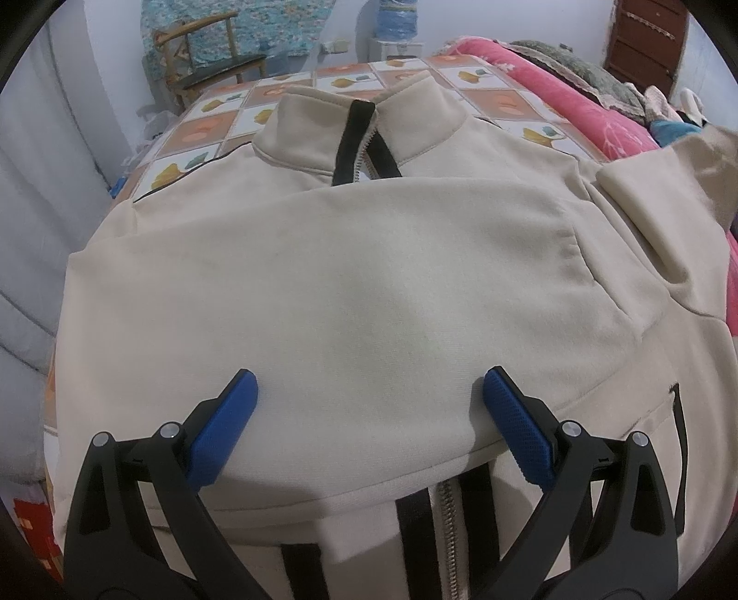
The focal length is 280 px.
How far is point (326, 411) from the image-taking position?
0.10 metres

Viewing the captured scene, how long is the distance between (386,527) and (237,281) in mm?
129

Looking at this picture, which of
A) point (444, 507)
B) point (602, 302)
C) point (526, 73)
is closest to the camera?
point (444, 507)

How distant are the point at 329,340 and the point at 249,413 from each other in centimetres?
4.5

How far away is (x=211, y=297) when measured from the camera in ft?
0.42

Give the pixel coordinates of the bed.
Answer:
(599,116)

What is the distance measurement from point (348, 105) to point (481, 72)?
0.37 metres

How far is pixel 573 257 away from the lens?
13.3 cm

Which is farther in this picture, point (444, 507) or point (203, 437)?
point (444, 507)

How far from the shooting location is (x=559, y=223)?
143 mm

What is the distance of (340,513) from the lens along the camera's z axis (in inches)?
3.24

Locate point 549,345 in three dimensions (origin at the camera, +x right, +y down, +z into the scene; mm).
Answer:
(80, 23, 108)

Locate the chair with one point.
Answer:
(207,56)

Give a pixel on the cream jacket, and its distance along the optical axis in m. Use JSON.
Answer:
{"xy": [350, 277], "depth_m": 0.131}

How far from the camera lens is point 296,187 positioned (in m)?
0.17

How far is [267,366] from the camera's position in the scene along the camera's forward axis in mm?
109

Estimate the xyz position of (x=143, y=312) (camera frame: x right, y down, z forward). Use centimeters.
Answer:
(-12.8, 1.0, 12.2)

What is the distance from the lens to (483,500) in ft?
0.29

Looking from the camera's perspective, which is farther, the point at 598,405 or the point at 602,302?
the point at 602,302

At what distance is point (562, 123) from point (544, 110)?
3.9 cm
